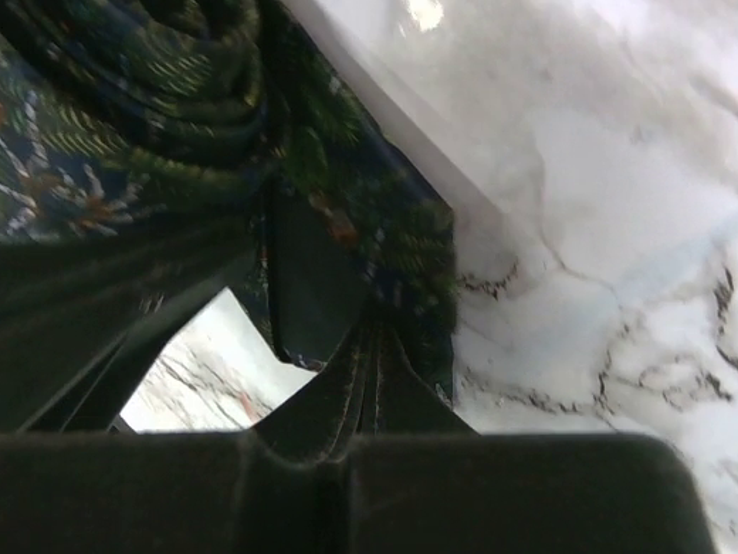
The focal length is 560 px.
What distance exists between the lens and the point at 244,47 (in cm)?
10.9

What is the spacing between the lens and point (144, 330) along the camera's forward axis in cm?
10.7

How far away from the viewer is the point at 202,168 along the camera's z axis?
10.8cm

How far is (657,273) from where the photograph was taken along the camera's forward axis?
0.107 m

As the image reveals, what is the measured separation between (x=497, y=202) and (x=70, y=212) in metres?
0.085

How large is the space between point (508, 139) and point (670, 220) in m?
0.035

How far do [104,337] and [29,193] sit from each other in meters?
0.037

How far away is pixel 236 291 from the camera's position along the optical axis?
165mm

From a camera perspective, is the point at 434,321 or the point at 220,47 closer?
the point at 220,47

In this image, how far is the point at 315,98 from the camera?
0.124 m

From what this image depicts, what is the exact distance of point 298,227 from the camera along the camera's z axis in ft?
0.461

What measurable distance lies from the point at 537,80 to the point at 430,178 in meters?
0.032

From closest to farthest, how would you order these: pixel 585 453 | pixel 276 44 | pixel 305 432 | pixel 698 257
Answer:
pixel 585 453 → pixel 305 432 → pixel 698 257 → pixel 276 44

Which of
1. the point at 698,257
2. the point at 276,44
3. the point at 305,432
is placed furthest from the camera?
the point at 276,44

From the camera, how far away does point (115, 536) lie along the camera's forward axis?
3.1cm

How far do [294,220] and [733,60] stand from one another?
97 millimetres

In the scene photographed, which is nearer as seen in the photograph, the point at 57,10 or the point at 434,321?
the point at 57,10

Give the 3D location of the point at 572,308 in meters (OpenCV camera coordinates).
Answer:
(0.045, 0.007, 0.120)

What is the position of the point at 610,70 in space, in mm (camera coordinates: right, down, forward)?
(43, -37, 95)

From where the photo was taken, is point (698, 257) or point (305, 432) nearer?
point (305, 432)

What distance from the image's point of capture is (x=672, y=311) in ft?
0.355

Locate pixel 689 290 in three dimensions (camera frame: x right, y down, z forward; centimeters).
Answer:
(6.2, 0.3, 10.5)

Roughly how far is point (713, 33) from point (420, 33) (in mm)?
53
